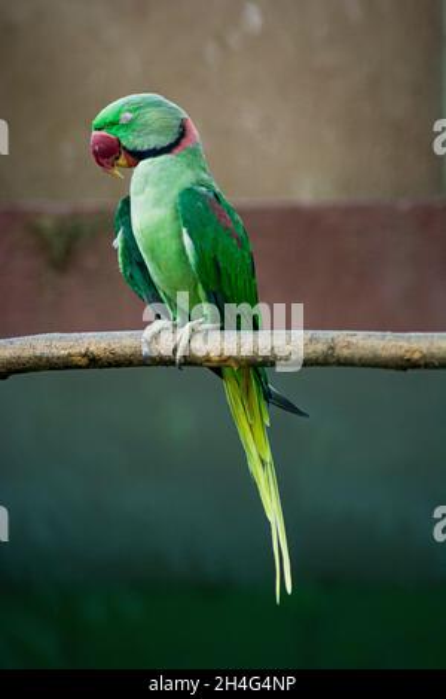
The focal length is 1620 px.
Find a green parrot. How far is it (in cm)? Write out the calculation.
Position in the image: (189, 259)
Opposite edges: (131, 98), (287, 589)
Size in the image = sqrt((287 - 131)**2 + (589 - 98)**2) = 515 px
Real size ~ 53.0 cm
Depth = focal length * real size / size in the image = 1620 * 53.0 / 515 = 166.7 cm
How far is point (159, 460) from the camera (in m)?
2.10
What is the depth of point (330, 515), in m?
2.08
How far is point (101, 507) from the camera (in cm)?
209.9
